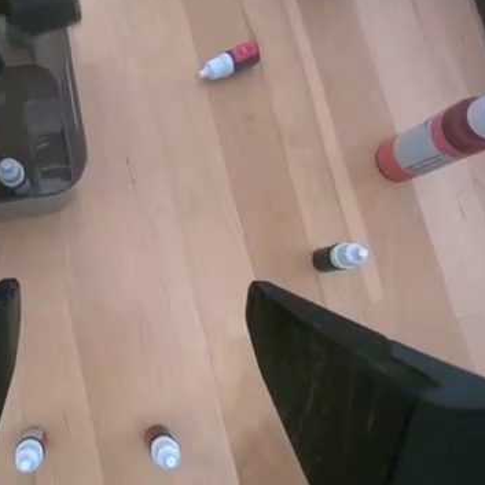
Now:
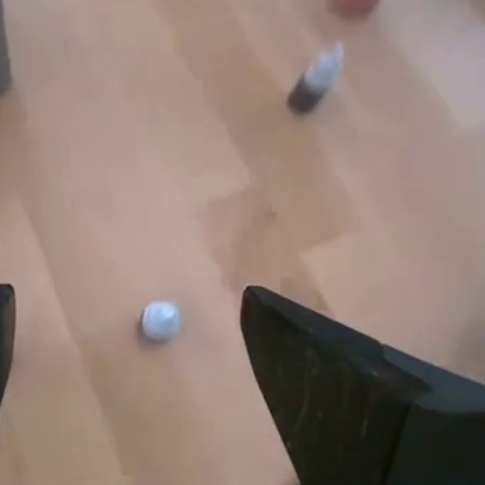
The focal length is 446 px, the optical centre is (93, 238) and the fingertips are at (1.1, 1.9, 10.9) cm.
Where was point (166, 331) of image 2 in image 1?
[169, 462]
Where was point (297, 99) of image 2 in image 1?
[320, 262]
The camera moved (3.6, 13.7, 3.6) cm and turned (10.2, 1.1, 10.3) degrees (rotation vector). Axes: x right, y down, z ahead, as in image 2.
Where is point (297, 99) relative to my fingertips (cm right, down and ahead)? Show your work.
Match in image 1: (320, 262)
Lens distortion: small
With the camera's turn undone = (320, 262) rotated by (-10.2, -1.1, -10.3) degrees = (321, 301)
Disparity in y = 301 - 99 = 202 px
Pixels from centre = 301 - 238 = 63 px
Depth = (focal length * move down - pixels from centre * move ahead) / disparity = (446 * 13.7 - 63 * 3.6) / 202 = (6110.2 - 226.8) / 202 = 5883.4 / 202 = 29.1 cm
Right of the camera ≈ 13.4 cm
Down from the camera ≈ -9.2 cm
From the fingertips = (right, down, depth) - fingertips = (13.4, -9.2, 29.1) - (1.1, 1.9, 10.9) = (12.3, -11.1, 18.2) cm
Between the fingers? no
